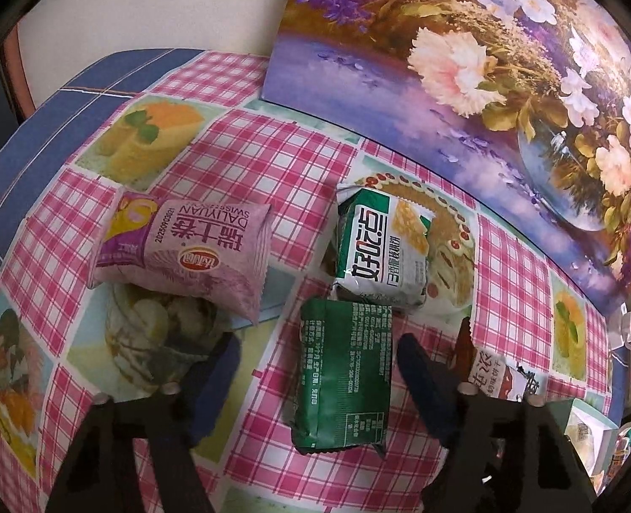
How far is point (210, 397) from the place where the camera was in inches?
2.84

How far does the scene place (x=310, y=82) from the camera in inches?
7.77

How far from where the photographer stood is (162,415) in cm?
5.6

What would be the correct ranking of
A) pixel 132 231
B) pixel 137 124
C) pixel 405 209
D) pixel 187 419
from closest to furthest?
pixel 187 419 < pixel 132 231 < pixel 405 209 < pixel 137 124

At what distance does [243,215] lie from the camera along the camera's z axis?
126 millimetres

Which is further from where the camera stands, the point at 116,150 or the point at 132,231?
the point at 116,150

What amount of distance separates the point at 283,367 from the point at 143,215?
10.7 centimetres

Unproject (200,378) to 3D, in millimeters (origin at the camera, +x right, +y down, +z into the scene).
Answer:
(-38, 40, 72)

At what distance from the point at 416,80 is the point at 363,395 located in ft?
0.745

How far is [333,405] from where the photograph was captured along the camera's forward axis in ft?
0.328

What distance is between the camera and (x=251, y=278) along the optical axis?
0.391ft

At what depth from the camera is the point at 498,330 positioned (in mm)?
161

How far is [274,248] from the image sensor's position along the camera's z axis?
156 millimetres

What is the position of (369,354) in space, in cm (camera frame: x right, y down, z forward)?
(2.5, 4.4, 11.0)

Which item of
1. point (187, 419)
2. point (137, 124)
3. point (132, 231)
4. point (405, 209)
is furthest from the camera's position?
point (137, 124)

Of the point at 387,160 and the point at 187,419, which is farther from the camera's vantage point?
the point at 387,160

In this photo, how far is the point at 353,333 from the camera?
0.112 metres

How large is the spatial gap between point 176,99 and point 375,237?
0.812ft

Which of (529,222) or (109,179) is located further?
(529,222)

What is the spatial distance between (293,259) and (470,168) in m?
0.184

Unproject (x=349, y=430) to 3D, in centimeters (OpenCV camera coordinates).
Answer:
(1.5, 7.8, 9.7)

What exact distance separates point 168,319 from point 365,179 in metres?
0.169

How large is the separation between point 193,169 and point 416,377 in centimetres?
19.1
